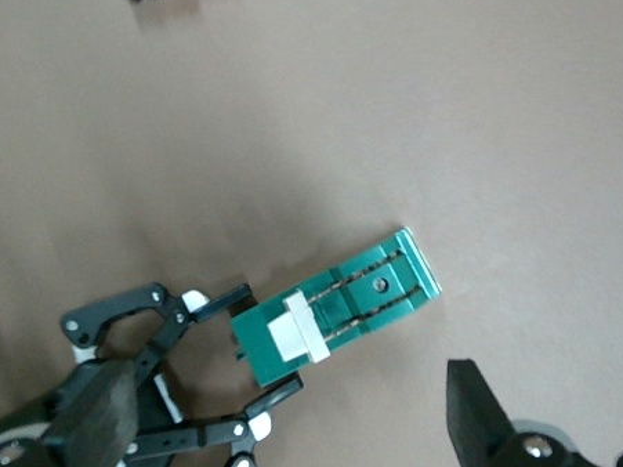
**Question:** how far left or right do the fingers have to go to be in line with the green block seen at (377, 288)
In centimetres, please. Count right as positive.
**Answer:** +4.2

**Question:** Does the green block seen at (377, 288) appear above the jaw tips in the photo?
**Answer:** yes

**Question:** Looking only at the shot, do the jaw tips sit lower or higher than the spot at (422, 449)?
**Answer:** higher

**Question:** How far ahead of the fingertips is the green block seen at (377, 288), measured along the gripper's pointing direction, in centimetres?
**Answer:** 13.2

